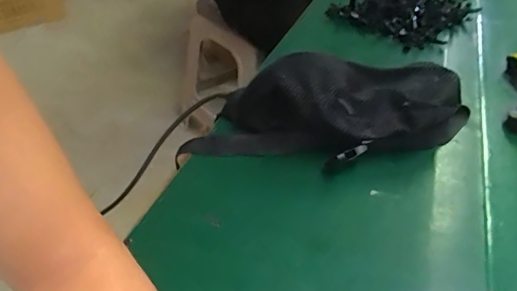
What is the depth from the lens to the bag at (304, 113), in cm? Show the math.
Edges: (186, 141), (463, 126)
True size parallel to the image plane ≈ 30.7 cm
Apparent size = √((463 - 186)² + (141 - 126)²) = 277 px
Focal length ≈ 450 px
Distance = focal length · true size / apparent size = 450 · 30.7 / 277 = 49.9 cm
